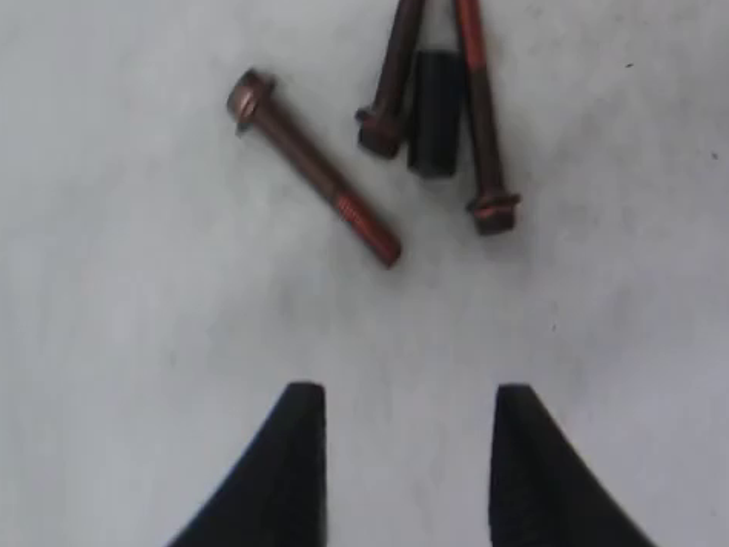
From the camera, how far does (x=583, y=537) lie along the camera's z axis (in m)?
0.08

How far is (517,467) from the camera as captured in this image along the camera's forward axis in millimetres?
99

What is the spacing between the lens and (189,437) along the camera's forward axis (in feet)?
0.87

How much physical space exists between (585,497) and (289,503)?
0.113 feet

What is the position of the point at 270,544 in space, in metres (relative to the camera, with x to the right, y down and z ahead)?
(-0.010, 0.028, 0.082)

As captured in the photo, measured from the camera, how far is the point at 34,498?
26.6 centimetres

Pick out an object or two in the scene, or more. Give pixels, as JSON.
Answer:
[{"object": "white cloth", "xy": [708, 340]}, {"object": "short sleeve", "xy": [435, 111]}]

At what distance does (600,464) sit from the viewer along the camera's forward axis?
0.898 ft

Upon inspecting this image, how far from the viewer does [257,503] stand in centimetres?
8.8

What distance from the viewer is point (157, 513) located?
0.878 feet

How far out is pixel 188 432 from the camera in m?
0.27

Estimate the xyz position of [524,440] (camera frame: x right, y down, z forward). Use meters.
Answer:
(0.021, 0.022, 0.100)
